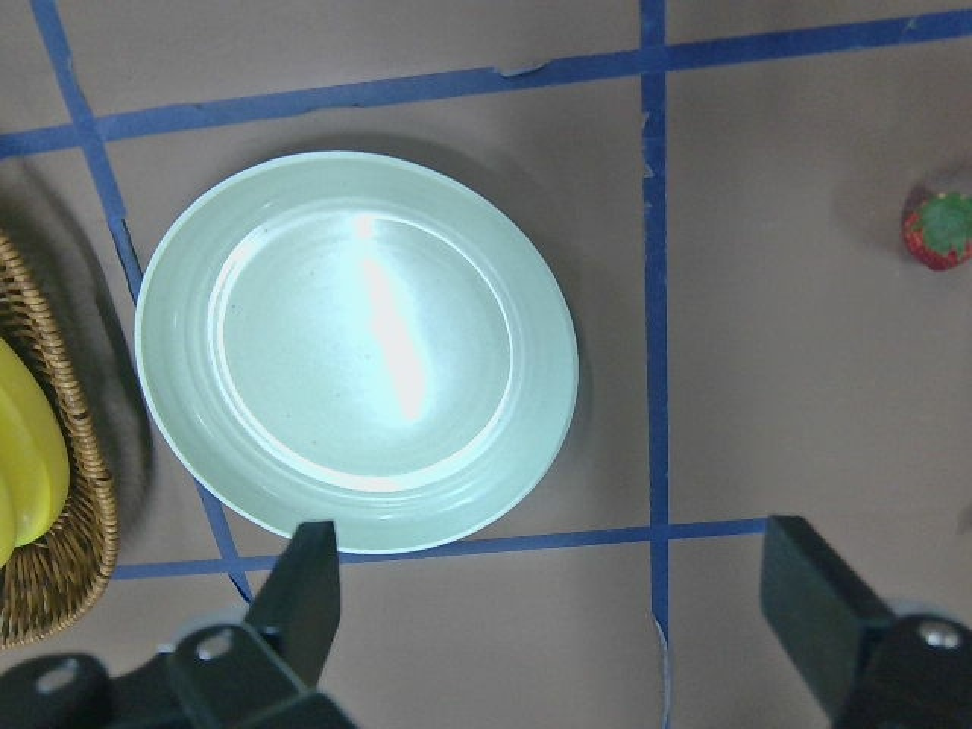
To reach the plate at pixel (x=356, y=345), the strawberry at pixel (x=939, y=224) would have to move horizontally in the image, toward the left.
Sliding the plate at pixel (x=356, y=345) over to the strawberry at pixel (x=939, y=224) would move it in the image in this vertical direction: up.
